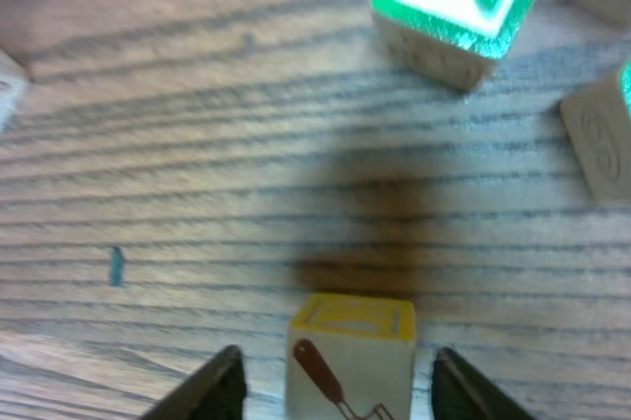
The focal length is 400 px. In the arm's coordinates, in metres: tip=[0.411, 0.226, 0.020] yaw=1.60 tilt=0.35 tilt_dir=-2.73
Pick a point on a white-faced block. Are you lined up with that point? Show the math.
White-faced block: at (352, 336)
Going straight down, the gripper lands at: (335, 368)
Error right in the picture: about 0.005 m
Error up in the picture: about 0.011 m
Picture right, in the arm's axes = (cos(yaw), sin(yaw)) = (cos(1.60), sin(1.60)) = (-0.029, 1.000)
Picture up, in the arm's axes = (-sin(yaw), cos(yaw)) = (-1.000, -0.029)
Move = error right * picture right + error up * picture up = 0.005 * (-0.029, 1.000) + 0.011 * (-1.000, -0.029) = (-0.011, 0.005) m
Target = tip + move = (0.411, 0.226) + (-0.011, 0.005) = (0.400, 0.231) m
Distance to move = sqrt((-0.011)^2 + 0.005^2) = 0.012 m
Lined up (within 0.02 m)? 0.012 < 0.02, so yes
